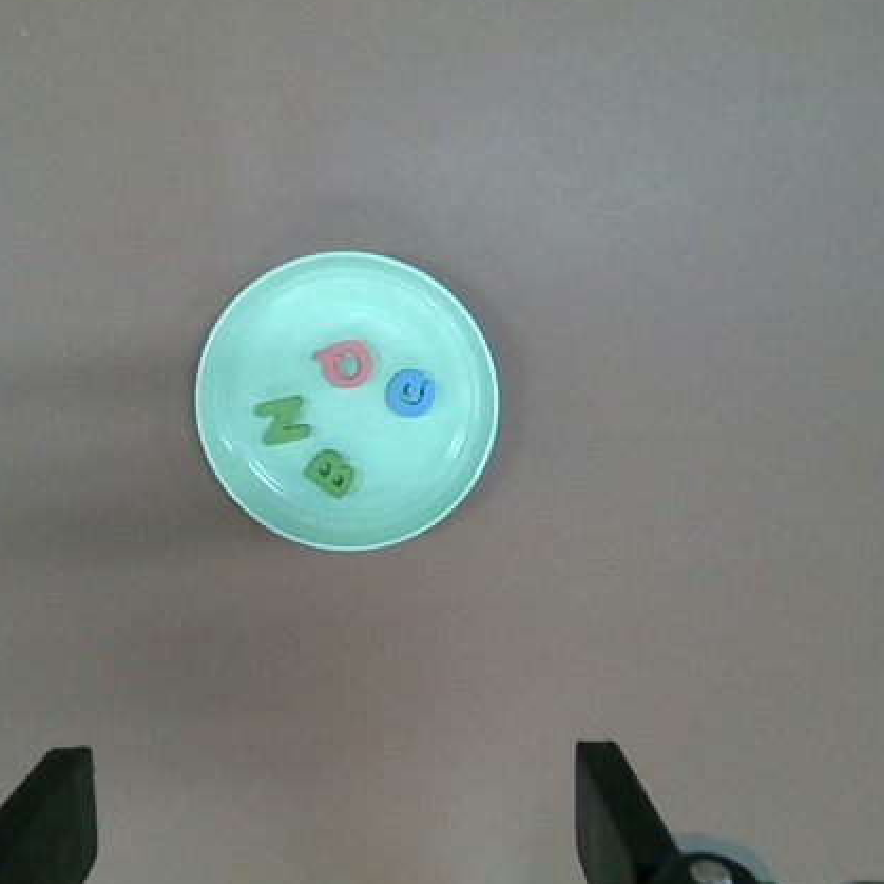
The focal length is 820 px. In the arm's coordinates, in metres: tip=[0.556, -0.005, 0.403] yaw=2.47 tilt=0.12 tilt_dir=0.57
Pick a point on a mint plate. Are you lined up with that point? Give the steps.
Mint plate: at (237, 458)
Going straight down, the gripper lands at: (389, 413)
Offset right in the picture ≈ -0.103 m
Offset up in the picture ≈ -0.030 m
Picture right, in the arm's axes = (cos(yaw), sin(yaw)) = (cos(2.47), sin(2.47)) = (-0.783, 0.622)
Picture up, in the arm's axes = (-sin(yaw), cos(yaw)) = (-0.622, -0.783)
Move = offset right × picture right + offset up × picture up = -0.103 × (-0.783, 0.622) + (-0.030) × (-0.622, -0.783) = (0.099, -0.041) m
New position = tip + move = (0.556, -0.005) + (0.099, -0.041) = (0.655, -0.046) m
Length of the move = √(0.099² + (-0.041)²) = 0.107 m
Lined up (within 0.02 m)? 0.107 ≥ 0.02, so no
